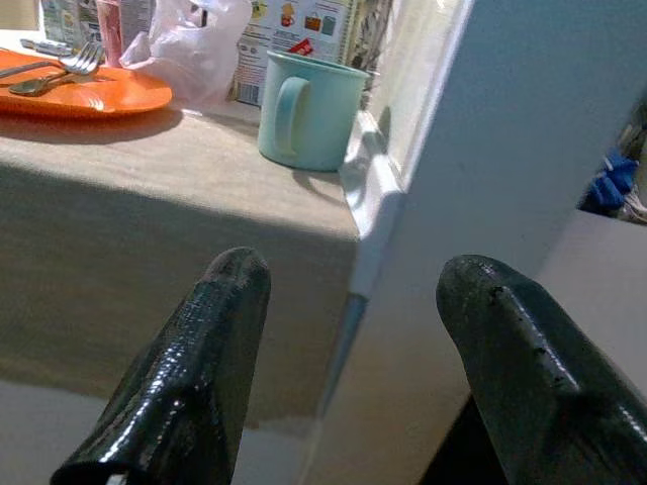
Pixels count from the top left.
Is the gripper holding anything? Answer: No, it's empty.
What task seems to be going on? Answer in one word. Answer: Grasping
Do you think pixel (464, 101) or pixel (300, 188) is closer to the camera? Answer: Pixel (464, 101).
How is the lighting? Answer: Bright light falls on the back of the counter, while the front is in shadow.
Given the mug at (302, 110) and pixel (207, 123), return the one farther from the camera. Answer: Pixel (207, 123).
